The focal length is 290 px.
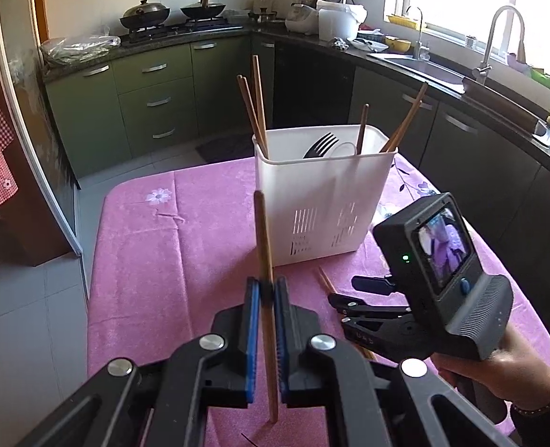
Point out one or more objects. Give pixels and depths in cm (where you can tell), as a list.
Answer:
- black fork [320,144]: 31.3 cm
- upright wooden chopstick [265,265]
- purple tablecloth [173,246]: 38.2 cm

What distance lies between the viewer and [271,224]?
305mm

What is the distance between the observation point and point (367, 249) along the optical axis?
390 mm

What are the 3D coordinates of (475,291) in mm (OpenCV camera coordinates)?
(157, 54, 185)

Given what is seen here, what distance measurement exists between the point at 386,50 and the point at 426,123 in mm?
572

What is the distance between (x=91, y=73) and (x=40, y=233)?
2.906 feet

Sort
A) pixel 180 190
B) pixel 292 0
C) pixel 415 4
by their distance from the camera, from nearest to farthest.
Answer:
pixel 180 190, pixel 415 4, pixel 292 0

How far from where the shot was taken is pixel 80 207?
1.473m

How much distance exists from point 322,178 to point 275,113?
157.5 centimetres

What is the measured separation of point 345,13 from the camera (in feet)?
3.616

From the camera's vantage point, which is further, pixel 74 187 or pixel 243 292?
pixel 74 187

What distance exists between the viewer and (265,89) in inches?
66.81

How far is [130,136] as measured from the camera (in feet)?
5.231

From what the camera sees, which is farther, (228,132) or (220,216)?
(228,132)

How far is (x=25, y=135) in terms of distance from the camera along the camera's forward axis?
2.479 ft

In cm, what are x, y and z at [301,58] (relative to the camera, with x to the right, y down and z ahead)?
(13.7, -82.6, 129.1)

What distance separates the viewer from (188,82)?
62.03 inches

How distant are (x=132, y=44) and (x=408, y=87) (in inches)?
58.58
